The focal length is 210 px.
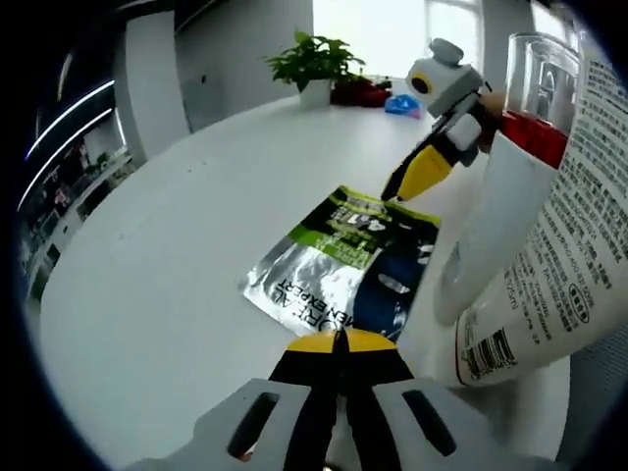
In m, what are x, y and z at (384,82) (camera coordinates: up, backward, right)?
(0.991, -0.990, 0.314)

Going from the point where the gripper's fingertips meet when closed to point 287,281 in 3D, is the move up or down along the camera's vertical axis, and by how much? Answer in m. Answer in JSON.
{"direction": "up", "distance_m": 0.021}

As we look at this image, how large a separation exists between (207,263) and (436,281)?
19.9cm

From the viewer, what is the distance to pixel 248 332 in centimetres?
12.4

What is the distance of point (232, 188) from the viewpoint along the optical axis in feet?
0.863

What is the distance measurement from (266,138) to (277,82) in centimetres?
211.8

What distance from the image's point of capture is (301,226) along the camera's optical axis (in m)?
0.191

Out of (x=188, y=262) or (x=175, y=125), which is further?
(x=175, y=125)

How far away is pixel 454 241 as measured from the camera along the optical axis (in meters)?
0.175

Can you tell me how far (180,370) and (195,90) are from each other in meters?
3.239

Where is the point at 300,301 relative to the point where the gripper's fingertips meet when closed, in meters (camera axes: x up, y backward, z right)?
(0.009, -0.015, -0.020)

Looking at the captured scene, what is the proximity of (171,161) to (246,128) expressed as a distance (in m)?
0.268

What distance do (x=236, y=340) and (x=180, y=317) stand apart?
0.201ft

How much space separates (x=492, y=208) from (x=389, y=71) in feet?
7.435

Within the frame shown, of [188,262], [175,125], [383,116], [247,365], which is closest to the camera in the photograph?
[247,365]

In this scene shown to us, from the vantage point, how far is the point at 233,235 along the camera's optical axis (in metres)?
0.193

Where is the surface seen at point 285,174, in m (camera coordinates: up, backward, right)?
(0.096, -0.278, -0.069)

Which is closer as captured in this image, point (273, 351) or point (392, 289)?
point (273, 351)

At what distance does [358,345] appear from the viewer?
8.7 cm

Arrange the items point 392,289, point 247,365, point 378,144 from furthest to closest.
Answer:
point 378,144, point 392,289, point 247,365

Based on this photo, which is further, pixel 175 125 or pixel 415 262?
pixel 175 125

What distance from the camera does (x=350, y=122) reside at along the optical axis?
496 millimetres

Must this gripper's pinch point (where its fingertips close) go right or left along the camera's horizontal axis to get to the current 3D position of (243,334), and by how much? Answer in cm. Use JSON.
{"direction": "left", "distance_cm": 5.9}

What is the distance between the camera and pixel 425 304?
0.134m

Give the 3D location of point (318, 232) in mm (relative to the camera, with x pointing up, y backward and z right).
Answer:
(9, -185, -14)

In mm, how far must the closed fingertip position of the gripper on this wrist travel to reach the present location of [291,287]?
40

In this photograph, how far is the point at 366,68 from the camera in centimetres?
152.7
